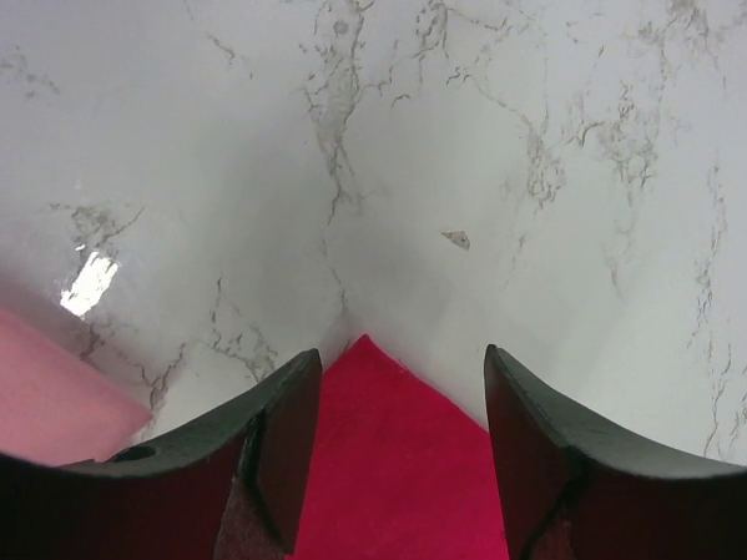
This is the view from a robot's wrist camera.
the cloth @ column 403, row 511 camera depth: 179 millimetres
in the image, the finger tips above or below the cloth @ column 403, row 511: above
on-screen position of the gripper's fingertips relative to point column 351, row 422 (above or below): above
